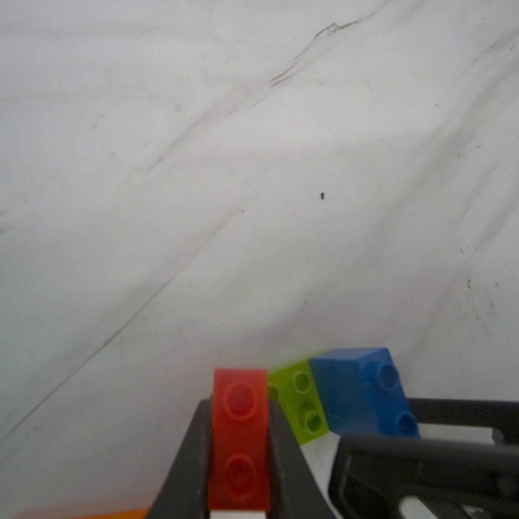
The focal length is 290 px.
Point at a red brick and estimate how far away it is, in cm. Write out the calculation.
Location: (239, 453)
Endpoints: (212, 440), (268, 440)
Apparent span = 268 - 212 = 56 px
True span ≈ 1.4 cm
Distance from the camera = focal length · true span / apparent span = 290 · 1.4 / 56 = 7.2 cm
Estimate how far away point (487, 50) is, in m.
0.28
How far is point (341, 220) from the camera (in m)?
0.18
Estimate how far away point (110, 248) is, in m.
0.14
